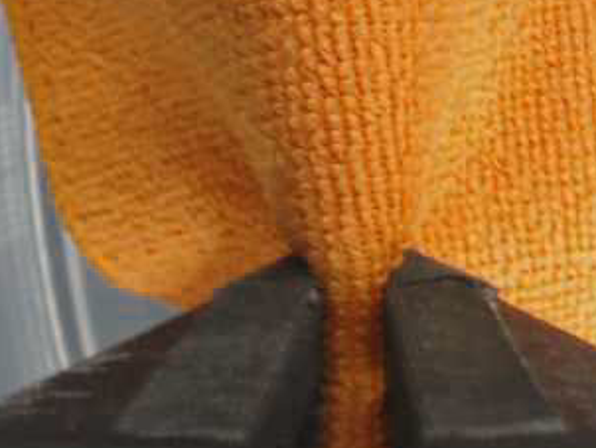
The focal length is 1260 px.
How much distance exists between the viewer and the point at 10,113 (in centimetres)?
27.7

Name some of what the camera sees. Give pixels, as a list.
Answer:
- towel (344, 50)

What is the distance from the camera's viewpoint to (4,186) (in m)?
0.277

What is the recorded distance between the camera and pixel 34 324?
0.285 meters

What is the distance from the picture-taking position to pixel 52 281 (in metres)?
0.288
